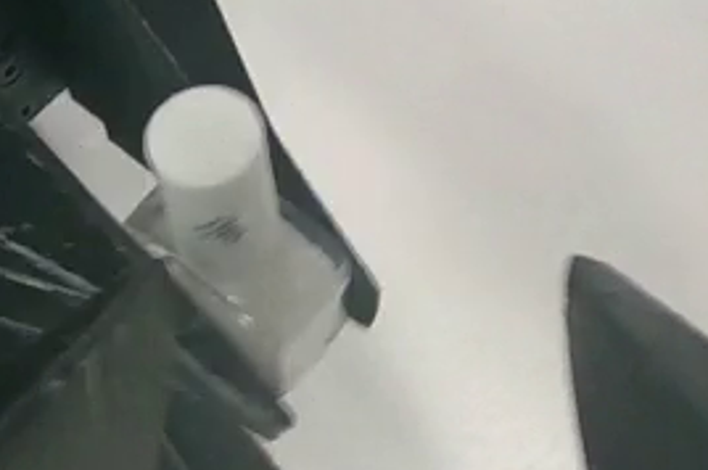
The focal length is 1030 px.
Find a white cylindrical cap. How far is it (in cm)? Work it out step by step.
Position in the image: (207, 135)
Edge pixels: (164, 206), (276, 187)
Size in pixels = sqrt((276 - 164)^2 + (206 - 187)^2) = 114 px
Actual size: about 1.6 cm
Distance from the camera = focal length * actual size / size in pixels = 1030 * 1.6 / 114 = 14.5 cm
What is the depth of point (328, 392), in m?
0.499
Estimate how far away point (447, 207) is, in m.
0.526
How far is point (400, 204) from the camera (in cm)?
52.9
